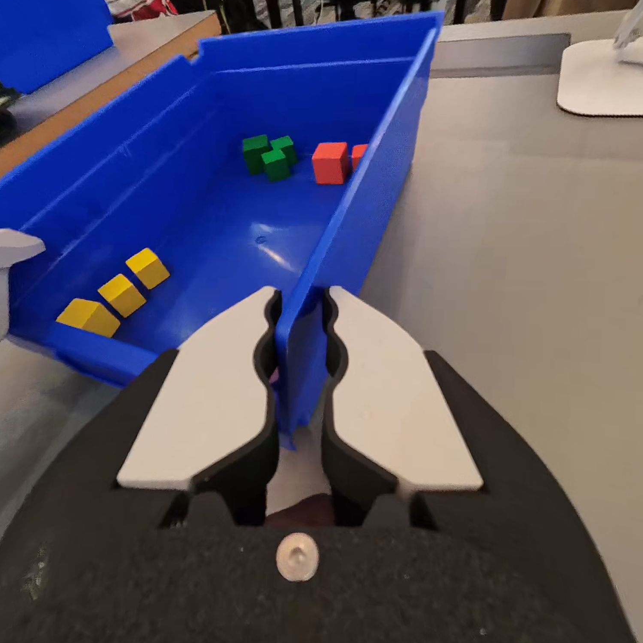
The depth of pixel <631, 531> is fifteen centimetres.
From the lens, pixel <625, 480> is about sixteen centimetres away.
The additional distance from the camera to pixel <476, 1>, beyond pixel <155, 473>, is two hundred sixty-nine centimetres.
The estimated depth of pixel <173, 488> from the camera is six centimetres.
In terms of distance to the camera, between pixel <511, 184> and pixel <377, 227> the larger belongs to pixel <511, 184>.
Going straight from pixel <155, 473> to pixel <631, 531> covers eighteen centimetres.
